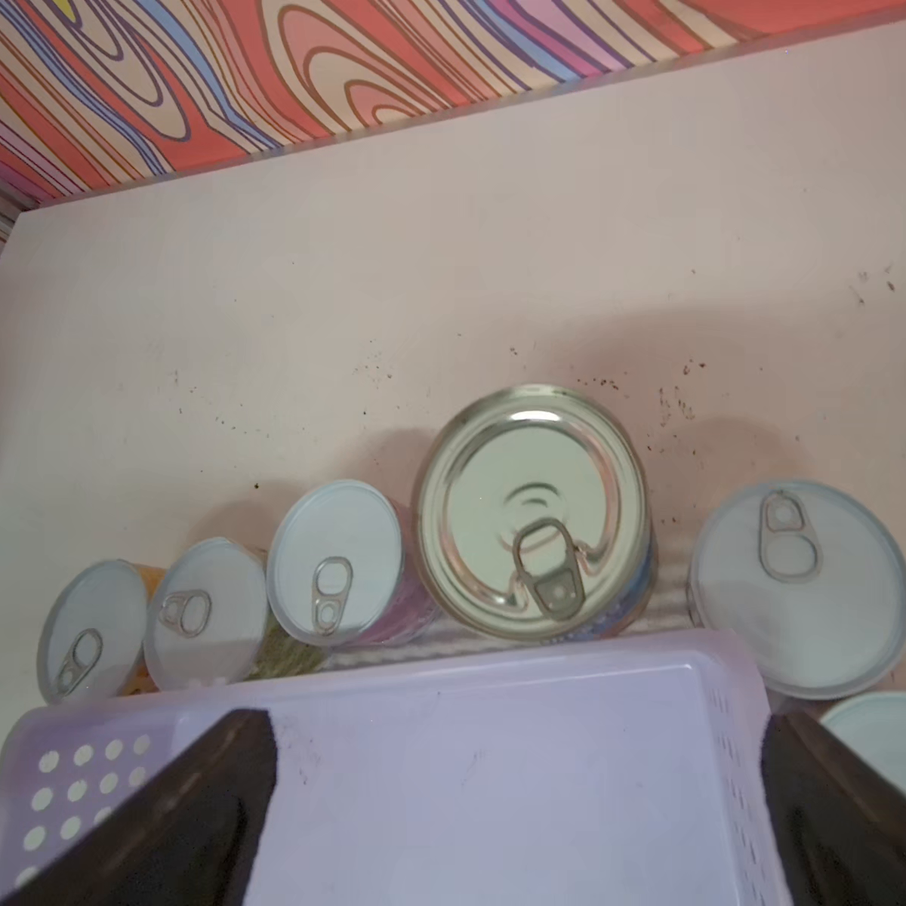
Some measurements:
**Question:** my fingertips and the pink-sided can seen at [347, 593], less than 7 cm apart? (yes/no)
**Answer:** No.

